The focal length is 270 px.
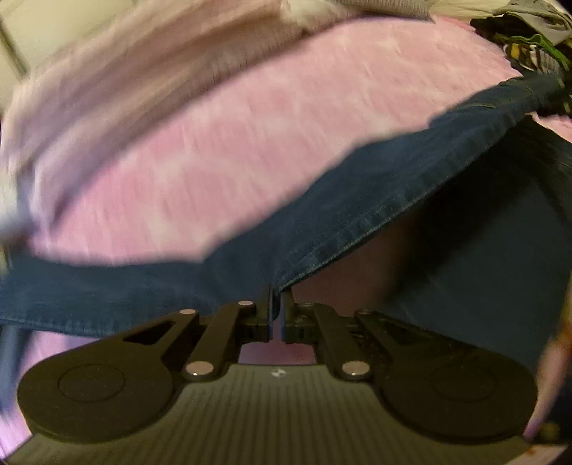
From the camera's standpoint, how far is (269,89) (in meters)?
0.493

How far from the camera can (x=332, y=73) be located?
488 millimetres

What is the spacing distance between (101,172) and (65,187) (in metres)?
0.092

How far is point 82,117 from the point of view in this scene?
0.393 m

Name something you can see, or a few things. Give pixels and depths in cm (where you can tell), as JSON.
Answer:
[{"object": "dark blue denim pants", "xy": [357, 200]}, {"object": "pink rose-patterned blanket", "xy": [222, 150], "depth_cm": 41.7}]

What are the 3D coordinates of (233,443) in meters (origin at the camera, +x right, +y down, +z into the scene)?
(-0.009, 0.040, 0.037)

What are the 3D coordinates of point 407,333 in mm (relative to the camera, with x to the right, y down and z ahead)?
(43, 36, 77)

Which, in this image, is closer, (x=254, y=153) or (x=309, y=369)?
(x=309, y=369)

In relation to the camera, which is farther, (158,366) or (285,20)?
(285,20)

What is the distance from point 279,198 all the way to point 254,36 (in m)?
0.468

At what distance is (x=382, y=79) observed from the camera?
44.8 cm

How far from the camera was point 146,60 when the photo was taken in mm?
415

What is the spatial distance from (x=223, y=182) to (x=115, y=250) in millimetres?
200

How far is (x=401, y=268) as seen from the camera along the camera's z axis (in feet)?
0.816

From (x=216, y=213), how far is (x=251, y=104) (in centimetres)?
25.4

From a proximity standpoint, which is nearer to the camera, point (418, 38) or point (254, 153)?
point (254, 153)

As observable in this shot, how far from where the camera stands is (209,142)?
43.7 centimetres

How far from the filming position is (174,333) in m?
0.075
